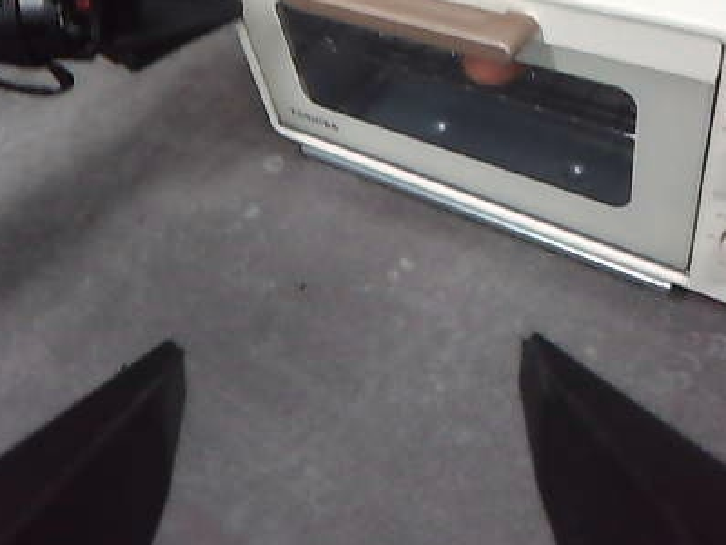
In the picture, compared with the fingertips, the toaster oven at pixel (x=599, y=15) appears higher.
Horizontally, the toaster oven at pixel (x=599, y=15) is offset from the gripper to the right.
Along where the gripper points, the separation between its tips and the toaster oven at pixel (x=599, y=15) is 248 millimeters.
